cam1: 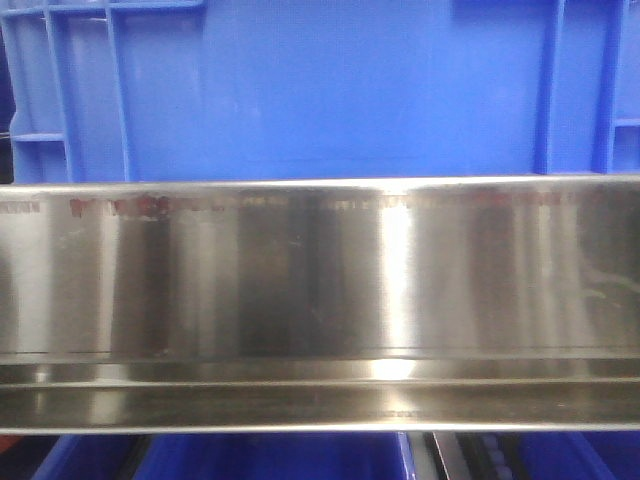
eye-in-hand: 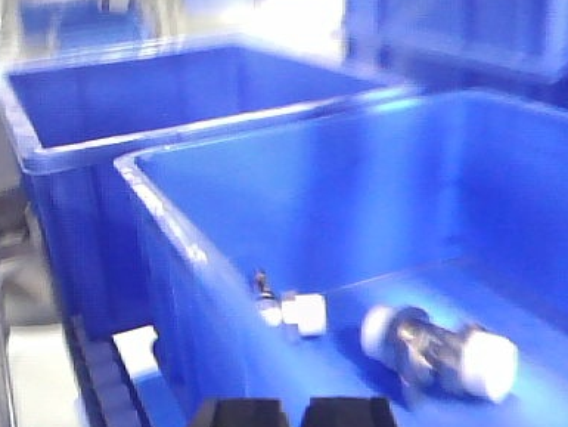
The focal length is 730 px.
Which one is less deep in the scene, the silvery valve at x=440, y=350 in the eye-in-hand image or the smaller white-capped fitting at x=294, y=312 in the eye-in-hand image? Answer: The silvery valve.
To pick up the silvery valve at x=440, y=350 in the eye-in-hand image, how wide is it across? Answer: 4.1 cm.
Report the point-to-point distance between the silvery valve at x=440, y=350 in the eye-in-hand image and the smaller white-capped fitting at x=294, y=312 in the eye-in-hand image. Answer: 12.7 cm.
